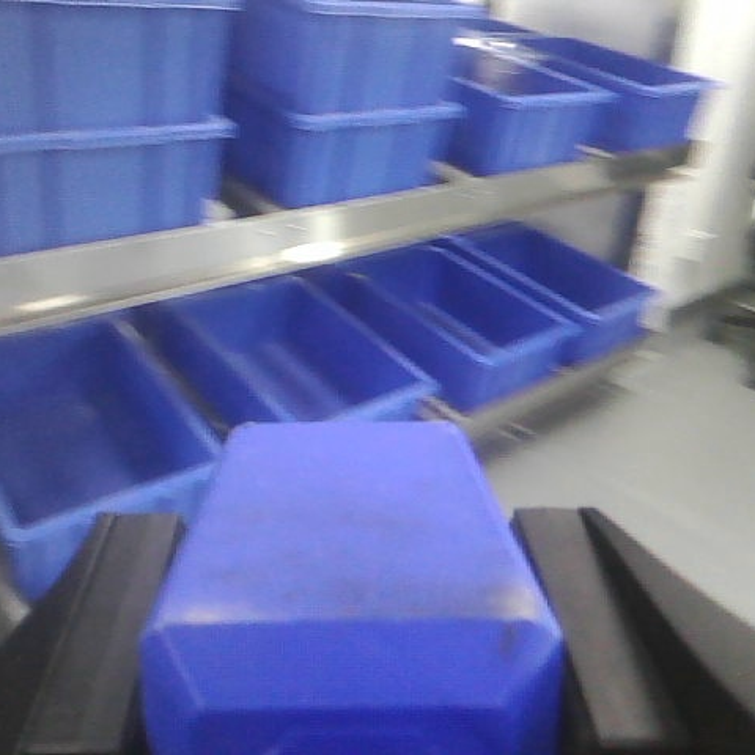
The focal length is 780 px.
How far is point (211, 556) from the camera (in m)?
0.089
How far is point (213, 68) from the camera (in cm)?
95.5
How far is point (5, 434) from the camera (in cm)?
152.0
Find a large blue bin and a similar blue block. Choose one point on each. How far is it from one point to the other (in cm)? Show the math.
Large blue bin: pixel (353, 606), depth ≈ 8.1 cm
Similar blue block: pixel (7, 66), depth ≈ 83.3 cm
Offset across the image ≈ 48.7 cm
Depth offset = 83.3 - 8.1 = 75.2 cm
Straight-line distance = √(offset across the image² + depth offset²) = √(48.7² + 75.2²) = 89.6 cm
